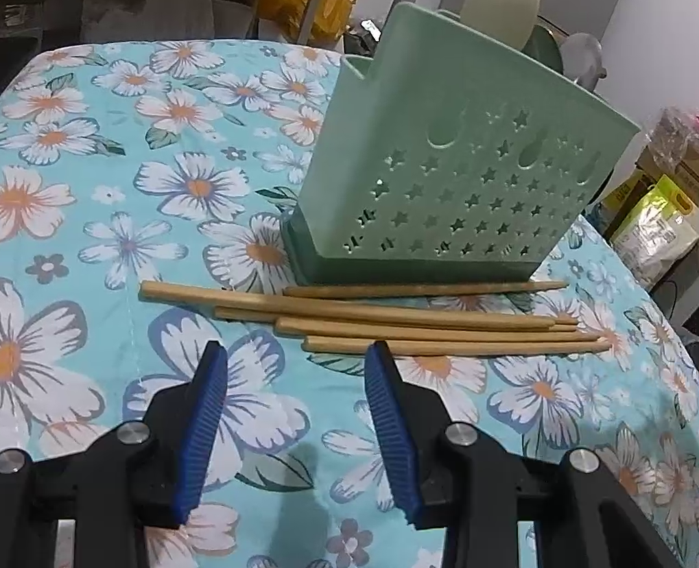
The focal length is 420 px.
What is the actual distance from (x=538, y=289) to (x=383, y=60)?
21.2 centimetres

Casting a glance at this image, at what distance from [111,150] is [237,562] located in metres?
0.237

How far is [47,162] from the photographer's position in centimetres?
19.0

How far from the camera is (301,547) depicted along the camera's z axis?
123mm

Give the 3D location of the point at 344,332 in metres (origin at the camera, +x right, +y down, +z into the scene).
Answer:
(-0.002, 0.022, 0.194)

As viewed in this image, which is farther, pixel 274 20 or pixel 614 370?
pixel 274 20

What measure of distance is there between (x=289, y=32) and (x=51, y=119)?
142.8 centimetres

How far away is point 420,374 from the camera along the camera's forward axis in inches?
7.62

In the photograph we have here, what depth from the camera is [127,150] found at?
0.229 m

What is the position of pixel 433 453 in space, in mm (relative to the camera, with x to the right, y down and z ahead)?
(18, 35, 81)

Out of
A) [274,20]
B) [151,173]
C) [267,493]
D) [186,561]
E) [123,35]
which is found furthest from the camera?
[274,20]

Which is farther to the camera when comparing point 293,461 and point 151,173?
point 151,173

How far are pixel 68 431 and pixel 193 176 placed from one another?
170mm

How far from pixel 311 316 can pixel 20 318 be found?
0.420 feet

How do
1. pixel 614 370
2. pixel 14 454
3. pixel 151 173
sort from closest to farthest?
pixel 14 454 < pixel 151 173 < pixel 614 370

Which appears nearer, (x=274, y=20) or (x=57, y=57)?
(x=57, y=57)

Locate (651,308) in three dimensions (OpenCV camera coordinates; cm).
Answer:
(31.0, 3.1, 34.9)

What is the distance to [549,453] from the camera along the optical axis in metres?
0.188

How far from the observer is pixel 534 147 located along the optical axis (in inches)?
7.11

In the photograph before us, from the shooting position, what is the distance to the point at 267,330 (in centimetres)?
18.3

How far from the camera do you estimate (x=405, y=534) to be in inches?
5.40

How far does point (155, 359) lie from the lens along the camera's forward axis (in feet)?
0.494

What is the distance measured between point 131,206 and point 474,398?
0.201m
